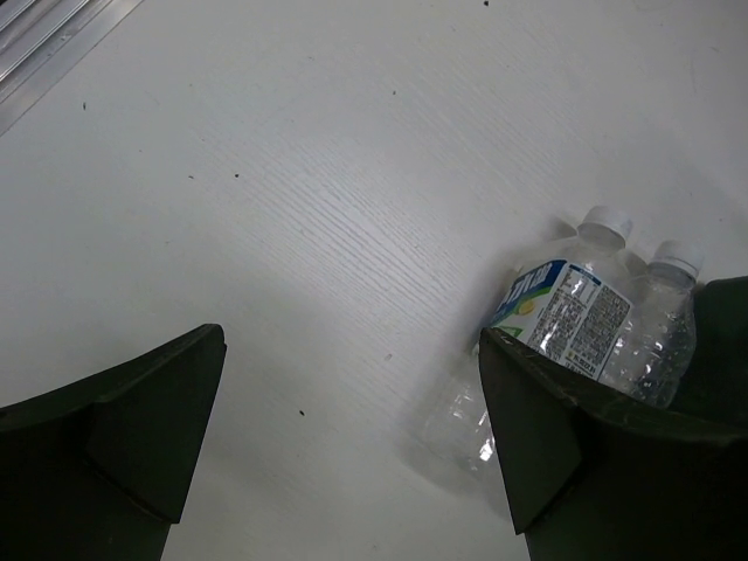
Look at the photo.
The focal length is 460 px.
[request] The blue label near column 535, row 281 sideways from the fingers: how far? Measure in cm.
[reply] 11.0 cm to the right or so.
[request] Looking down the gripper's axis, how far ahead of the tips is the blue label near column 535, row 281? Measure in cm.
[reply] Around 10.1 cm to go.
[request] Is the labelled bottle near column 656, row 345 leftward or rightward of the gripper?
[reply] From what I can see, right.
[request] How far past the fingertips, in the pointing direction, is the labelled bottle near column 656, row 345? Measure in cm.
[reply] Still 7.0 cm.
